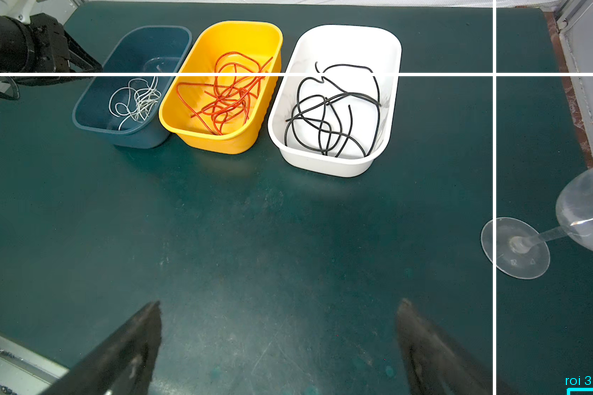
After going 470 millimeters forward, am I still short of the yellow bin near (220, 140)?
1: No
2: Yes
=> 1
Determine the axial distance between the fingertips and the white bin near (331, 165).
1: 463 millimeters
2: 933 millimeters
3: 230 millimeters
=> 3
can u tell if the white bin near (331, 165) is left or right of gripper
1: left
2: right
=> 2
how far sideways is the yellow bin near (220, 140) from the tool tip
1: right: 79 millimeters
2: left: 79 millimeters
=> 2
